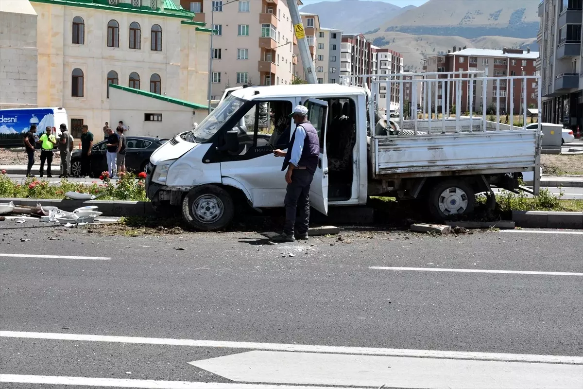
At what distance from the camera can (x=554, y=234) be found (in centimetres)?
1070

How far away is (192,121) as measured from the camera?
5122 centimetres

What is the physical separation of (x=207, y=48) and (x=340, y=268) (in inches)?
2223

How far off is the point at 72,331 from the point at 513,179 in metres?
8.10

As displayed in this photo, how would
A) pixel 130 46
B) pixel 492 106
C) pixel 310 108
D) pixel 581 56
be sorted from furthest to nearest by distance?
pixel 581 56 → pixel 130 46 → pixel 492 106 → pixel 310 108

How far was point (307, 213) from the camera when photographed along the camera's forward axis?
10164 mm

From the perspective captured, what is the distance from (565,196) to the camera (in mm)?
16844

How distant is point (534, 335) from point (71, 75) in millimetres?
51067

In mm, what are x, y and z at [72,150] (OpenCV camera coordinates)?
(-7323, -1452, 24469)

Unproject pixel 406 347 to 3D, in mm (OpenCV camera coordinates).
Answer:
(876, 1163, 5562)

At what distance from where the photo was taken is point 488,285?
24.6 feet

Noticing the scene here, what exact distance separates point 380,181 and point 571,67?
70907 mm

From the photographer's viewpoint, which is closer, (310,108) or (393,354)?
(393,354)

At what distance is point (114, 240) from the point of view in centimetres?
986

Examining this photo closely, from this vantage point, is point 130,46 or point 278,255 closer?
point 278,255

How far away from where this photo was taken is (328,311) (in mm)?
6465

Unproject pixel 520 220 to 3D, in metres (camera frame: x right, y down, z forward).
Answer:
(3.61, 0.41, 11.59)

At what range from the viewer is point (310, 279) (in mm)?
7672

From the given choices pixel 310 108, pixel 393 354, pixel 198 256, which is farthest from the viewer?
pixel 310 108

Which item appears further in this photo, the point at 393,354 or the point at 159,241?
the point at 159,241

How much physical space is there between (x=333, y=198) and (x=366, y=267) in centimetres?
306

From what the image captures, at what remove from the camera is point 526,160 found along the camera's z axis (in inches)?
447

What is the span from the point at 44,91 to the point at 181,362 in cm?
5057
